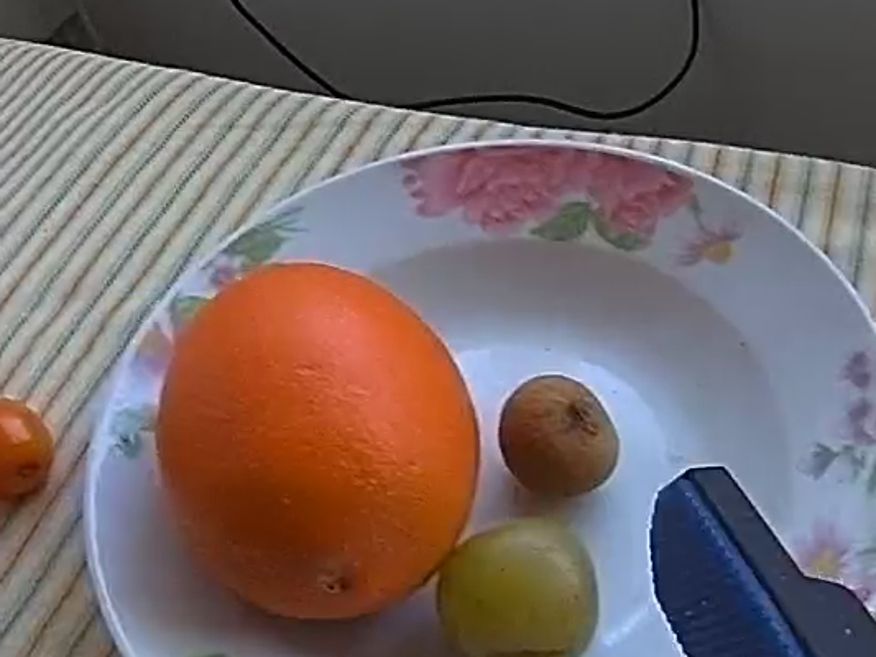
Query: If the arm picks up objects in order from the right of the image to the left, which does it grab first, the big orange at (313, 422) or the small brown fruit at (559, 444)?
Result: the small brown fruit
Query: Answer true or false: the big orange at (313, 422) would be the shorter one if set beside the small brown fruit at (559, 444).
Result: false
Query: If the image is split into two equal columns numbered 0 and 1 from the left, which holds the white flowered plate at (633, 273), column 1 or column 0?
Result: column 1
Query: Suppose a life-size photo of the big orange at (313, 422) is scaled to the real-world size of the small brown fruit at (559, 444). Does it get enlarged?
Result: no
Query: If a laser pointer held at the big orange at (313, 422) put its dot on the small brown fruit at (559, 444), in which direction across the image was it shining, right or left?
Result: right
